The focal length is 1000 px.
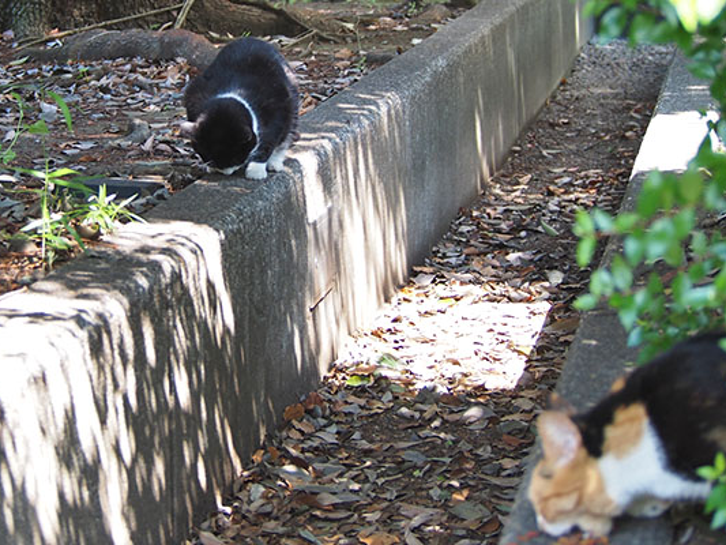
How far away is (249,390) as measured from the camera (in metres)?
4.46

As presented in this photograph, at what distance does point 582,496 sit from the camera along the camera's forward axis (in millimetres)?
2510

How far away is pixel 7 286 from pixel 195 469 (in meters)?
1.02

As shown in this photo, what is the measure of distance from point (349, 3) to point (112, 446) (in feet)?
28.8

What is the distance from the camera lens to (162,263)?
3700 mm

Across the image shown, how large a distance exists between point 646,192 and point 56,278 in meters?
2.38

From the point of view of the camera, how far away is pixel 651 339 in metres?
2.56

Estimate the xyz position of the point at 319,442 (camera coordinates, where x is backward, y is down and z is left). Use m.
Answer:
(-4.79, 0.81, 0.21)

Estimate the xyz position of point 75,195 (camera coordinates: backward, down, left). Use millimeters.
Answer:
(-4896, -378, 1411)

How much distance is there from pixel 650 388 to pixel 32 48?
7.15m

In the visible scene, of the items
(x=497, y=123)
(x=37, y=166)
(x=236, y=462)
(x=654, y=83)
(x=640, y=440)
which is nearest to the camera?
(x=640, y=440)

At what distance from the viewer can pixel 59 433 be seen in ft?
10.0

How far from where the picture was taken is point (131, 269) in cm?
361

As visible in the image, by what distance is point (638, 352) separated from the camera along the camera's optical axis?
3.42 metres

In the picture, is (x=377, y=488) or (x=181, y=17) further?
(x=181, y=17)

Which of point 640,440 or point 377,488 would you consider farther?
point 377,488

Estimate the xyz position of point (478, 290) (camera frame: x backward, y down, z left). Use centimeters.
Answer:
(-629, 12, -73)

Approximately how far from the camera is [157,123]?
21.2ft

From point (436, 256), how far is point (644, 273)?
9.67 feet

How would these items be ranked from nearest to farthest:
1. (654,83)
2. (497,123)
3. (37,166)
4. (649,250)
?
(649,250) → (37,166) → (497,123) → (654,83)

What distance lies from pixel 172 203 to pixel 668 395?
2.58 m

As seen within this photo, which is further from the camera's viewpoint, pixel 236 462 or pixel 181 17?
pixel 181 17

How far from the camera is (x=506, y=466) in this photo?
4513mm
